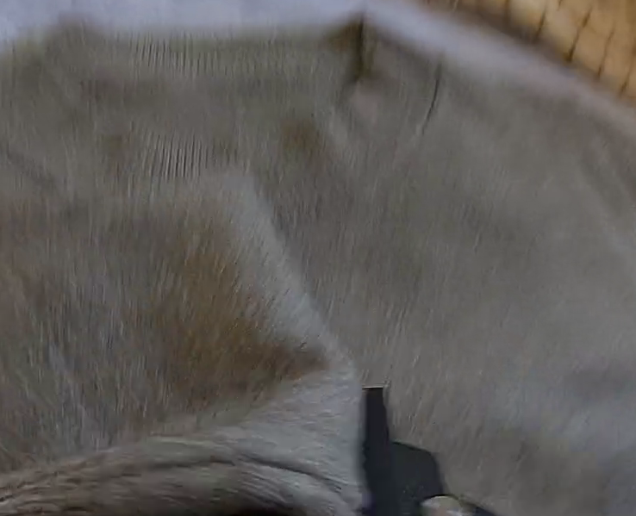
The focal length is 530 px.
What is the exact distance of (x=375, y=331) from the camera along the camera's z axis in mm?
155

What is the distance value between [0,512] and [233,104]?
0.16 m

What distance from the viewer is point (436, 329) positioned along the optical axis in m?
0.16

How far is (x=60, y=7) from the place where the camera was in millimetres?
205

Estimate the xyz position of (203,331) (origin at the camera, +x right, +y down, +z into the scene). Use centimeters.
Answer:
(-3.1, 1.9, 13.9)

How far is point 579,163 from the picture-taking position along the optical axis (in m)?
0.22

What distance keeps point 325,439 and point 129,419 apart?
0.06 m

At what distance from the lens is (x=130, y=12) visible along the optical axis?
21.1cm

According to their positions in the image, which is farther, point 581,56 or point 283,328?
point 581,56

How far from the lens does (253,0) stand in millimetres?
235

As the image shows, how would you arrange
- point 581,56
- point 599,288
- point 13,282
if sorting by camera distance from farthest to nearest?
point 581,56
point 599,288
point 13,282

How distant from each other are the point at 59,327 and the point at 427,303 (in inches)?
4.32

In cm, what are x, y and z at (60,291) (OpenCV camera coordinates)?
(-7.2, 0.9, 13.7)

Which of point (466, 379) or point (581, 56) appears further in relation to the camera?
point (581, 56)

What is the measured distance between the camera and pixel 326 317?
15.3 centimetres

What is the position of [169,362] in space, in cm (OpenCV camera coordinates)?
(-3.9, 2.7, 13.4)

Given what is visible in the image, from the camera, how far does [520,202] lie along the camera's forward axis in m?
0.20

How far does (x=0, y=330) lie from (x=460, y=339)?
13.6cm

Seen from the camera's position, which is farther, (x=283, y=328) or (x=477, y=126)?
(x=477, y=126)

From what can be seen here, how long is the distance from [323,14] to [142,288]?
16.7cm

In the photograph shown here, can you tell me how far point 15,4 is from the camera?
7.90 inches

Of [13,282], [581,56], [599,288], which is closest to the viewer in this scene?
[13,282]

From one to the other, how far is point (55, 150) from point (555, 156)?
203 mm
